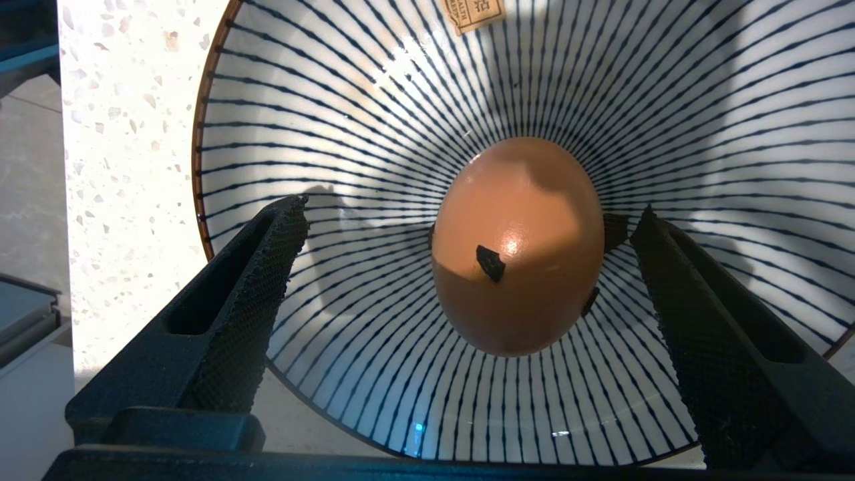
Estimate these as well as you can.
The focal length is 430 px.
Verify: width of the egg near x=518, y=243 > 0.81 inches?
=> yes
camera to the egg near x=518, y=243 distance pls
Round it.
=> The distance between the lens and the egg near x=518, y=243 is 4 inches.
